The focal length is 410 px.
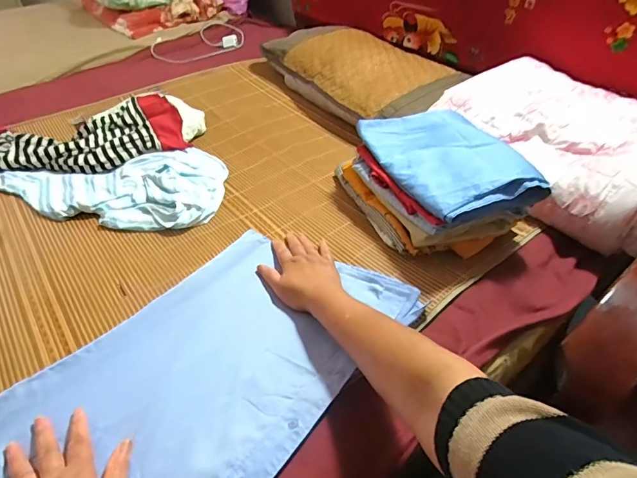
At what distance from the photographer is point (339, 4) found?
4.254ft

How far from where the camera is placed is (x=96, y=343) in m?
0.506

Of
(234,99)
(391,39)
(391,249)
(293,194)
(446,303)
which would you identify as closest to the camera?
(446,303)

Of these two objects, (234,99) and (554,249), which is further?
(234,99)

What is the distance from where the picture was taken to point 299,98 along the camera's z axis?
1.085m

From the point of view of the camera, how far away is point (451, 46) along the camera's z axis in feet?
3.611

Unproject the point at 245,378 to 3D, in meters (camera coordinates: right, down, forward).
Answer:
(-0.088, 0.168, 0.492)

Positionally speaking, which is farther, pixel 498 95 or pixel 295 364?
pixel 498 95

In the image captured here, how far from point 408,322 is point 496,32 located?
0.802 meters

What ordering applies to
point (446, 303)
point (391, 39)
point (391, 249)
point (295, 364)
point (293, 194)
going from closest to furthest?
point (295, 364) → point (446, 303) → point (391, 249) → point (293, 194) → point (391, 39)

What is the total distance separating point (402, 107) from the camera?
2.988 ft

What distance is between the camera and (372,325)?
17.44 inches

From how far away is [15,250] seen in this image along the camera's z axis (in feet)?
2.074

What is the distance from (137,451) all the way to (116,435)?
3.3cm

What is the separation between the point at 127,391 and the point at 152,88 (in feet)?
2.919

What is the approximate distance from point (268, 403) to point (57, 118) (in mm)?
892

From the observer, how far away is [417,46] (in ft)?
3.817

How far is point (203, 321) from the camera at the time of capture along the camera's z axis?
55.0 cm

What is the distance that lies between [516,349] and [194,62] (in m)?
1.212

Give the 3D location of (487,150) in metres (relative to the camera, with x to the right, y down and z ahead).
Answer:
(0.261, -0.138, 0.665)

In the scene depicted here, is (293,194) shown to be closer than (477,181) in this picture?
No

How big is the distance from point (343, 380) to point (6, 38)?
5.368ft

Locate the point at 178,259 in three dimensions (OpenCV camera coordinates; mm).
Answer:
(-225, 34, 644)
